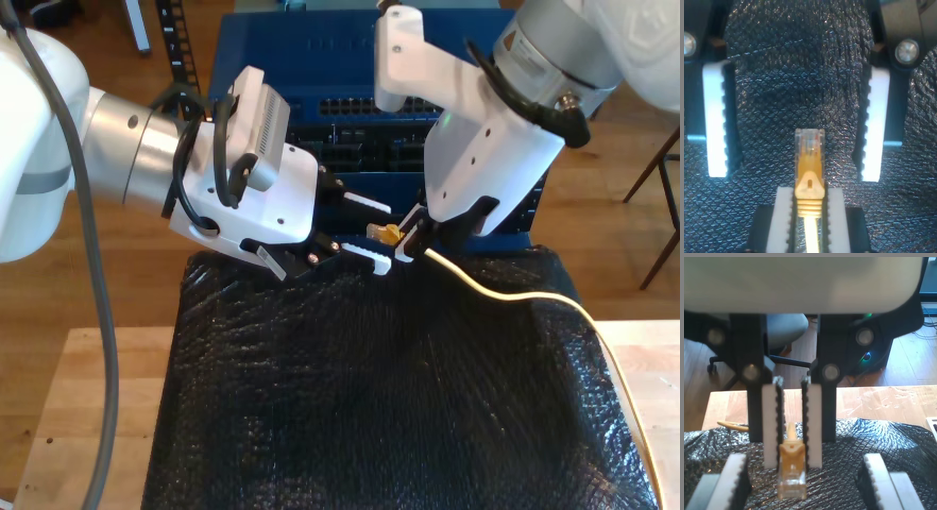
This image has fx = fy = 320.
Does the gap between the lens and point (750, 67) exceed 97 centimeters?

No.

Distance of point (749, 226) from the lens? Use a full sentence.

The distance between the camera and point (749, 226) comes out to 43.2 centimeters.

What distance is point (757, 95) from the camera at? Use a full sentence.

Along the camera's viewing axis, point (757, 95) is 44.2 centimeters out.

camera to point (924, 97) distance pls
Use a full sentence.

The distance from the camera to point (924, 97) is 44.5 centimeters.

How far away does point (740, 45) sit from the point where this was shot? Use a full sentence.

The camera depth at point (740, 45) is 44.1 centimeters.

Can you measure point (755, 45) to point (749, 226)? Use a full sentence.

Going straight from point (755, 45) to point (749, 226) covers 24.5 centimeters.

How far away does point (743, 116) sit from the point where this was shot? Use a full sentence.

The depth of point (743, 116) is 44.2 centimeters.

